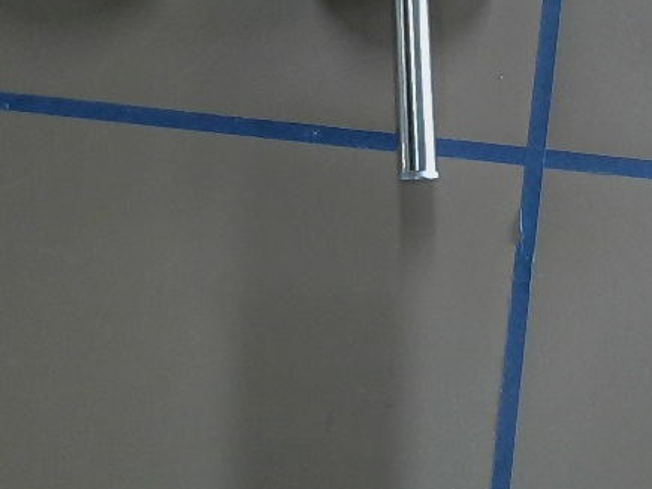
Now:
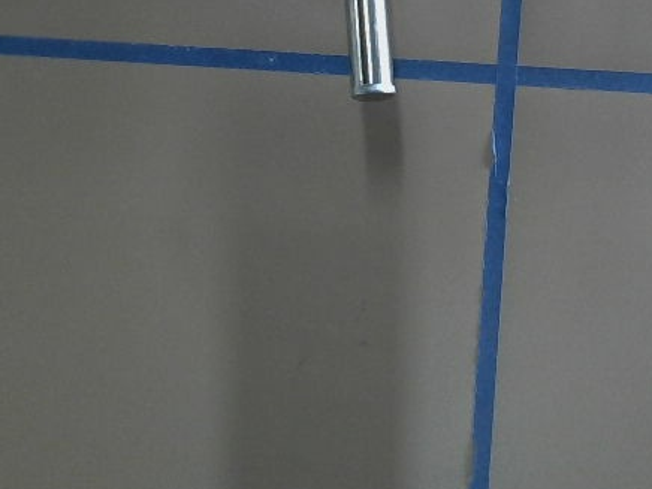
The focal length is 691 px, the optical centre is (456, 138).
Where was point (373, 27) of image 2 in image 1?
[420, 117]
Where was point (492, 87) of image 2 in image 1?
[521, 168]
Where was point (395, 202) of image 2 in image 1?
[426, 272]
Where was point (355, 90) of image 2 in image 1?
[401, 175]
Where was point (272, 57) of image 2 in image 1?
[317, 131]
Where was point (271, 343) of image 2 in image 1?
[302, 402]
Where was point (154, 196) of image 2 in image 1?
[197, 257]
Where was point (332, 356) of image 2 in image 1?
[360, 417]
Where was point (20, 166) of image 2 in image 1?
[70, 223]
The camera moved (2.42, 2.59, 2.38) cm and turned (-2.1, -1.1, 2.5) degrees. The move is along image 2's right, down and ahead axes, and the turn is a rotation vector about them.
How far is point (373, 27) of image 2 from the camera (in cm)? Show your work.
Match in image 1: (420, 117)
Lens distortion: small
With the camera's turn undone = (420, 117) rotated by (2.1, 1.1, -2.5) degrees = (432, 93)
Shift in y = 93 - 27 = 66 px
Pixels from centre = 93 - 138 = -45 px
Depth = (focal length * move down - pixels from centre * move ahead) / shift = (691 * 2.59 - (-45) * 2.38) / 66 = (1789.69 - (-107.1)) / 66 = 1896.79 / 66 = 28.7 cm
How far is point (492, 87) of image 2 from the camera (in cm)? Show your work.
Match in image 1: (521, 168)
Lens distortion: small
With the camera's turn undone = (521, 168) rotated by (2.1, 1.1, -2.5) degrees = (535, 140)
Shift in y = 140 - 87 = 53 px
Pixels from centre = 140 - 138 = 2 px
Depth = (focal length * move down - pixels from centre * move ahead) / shift = (691 * 2.59 - 2 * 2.38) / 53 = (1789.69 - 4.76) / 53 = 1784.93 / 53 = 33.7 cm
